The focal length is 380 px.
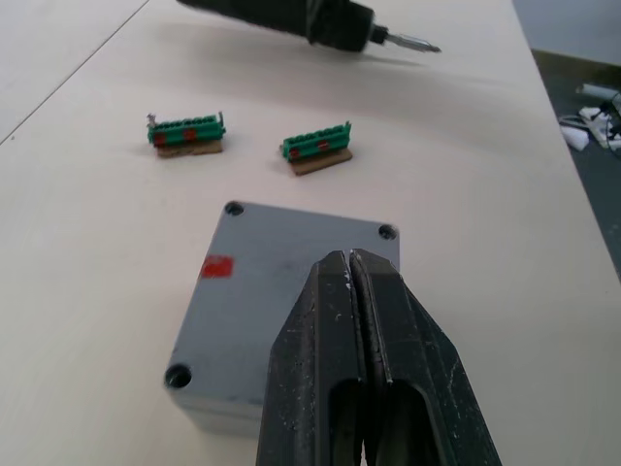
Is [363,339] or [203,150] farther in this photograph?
[203,150]

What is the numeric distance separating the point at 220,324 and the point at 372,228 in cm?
6.2

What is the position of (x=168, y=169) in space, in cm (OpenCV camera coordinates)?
(-8.0, -3.5, 21.4)

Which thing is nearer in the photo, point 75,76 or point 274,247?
point 274,247

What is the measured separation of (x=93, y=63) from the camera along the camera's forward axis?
26.9 cm

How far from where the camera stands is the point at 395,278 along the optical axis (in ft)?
0.24

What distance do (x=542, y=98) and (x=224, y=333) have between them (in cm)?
30.4

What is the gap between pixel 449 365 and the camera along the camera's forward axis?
6.0cm

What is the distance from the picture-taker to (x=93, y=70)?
10.41 inches

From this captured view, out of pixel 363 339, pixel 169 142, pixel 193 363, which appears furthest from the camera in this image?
pixel 169 142

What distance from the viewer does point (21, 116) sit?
230 millimetres

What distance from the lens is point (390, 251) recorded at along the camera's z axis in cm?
13.0

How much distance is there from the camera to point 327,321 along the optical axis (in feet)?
0.21

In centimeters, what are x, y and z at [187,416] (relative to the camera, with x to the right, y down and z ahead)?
(-4.2, 6.3, 12.9)

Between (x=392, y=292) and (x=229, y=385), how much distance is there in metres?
0.05

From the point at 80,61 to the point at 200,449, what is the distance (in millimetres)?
274

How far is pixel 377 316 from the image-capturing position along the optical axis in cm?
6.5

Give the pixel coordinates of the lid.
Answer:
(290, 302)
